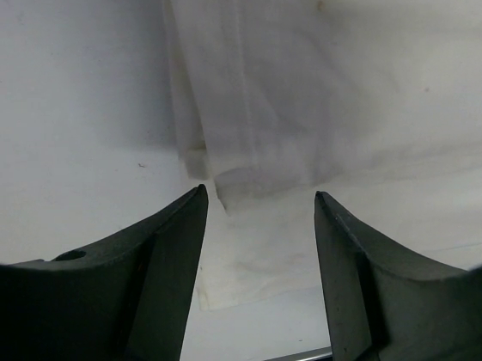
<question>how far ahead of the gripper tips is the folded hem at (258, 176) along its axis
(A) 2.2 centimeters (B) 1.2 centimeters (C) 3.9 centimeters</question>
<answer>A</answer>
